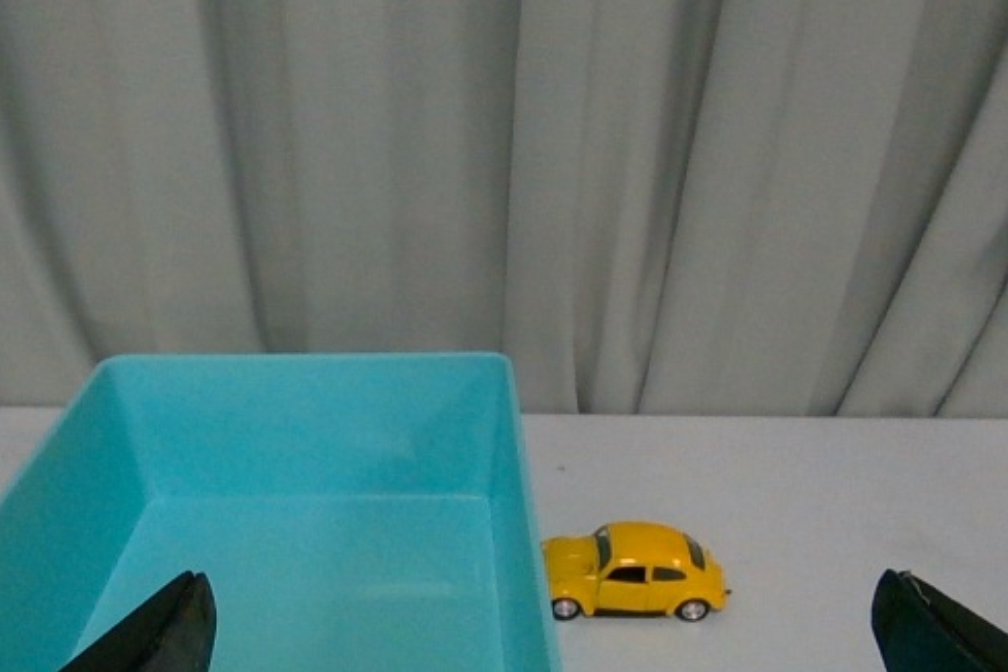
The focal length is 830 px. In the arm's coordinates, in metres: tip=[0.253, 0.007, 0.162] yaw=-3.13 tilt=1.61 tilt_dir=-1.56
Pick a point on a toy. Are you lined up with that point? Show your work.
Toy: pixel (637, 572)
Where the gripper would land if lowered vertically: below the picture
Offset right in the picture ≈ 0.090 m
Offset up in the picture ≈ 0.259 m
Picture right, in the arm's axes = (cos(yaw), sin(yaw)) = (cos(-3.13), sin(-3.13)) = (-1.000, -0.012)
Picture up, in the arm's axes = (-sin(yaw), cos(yaw)) = (0.012, -1.000)
Move = offset right × picture right + offset up × picture up = 0.090 × (-1.000, -0.012) + 0.259 × (0.012, -1.000) = (-0.087, -0.260) m
New position = tip + move = (0.253, 0.007) + (-0.087, -0.260) = (0.166, -0.253) m
Distance to move = √((-0.087)² + (-0.260)²) = 0.274 m
Lined up (within 0.02 m)? 0.274 ≥ 0.02, so no
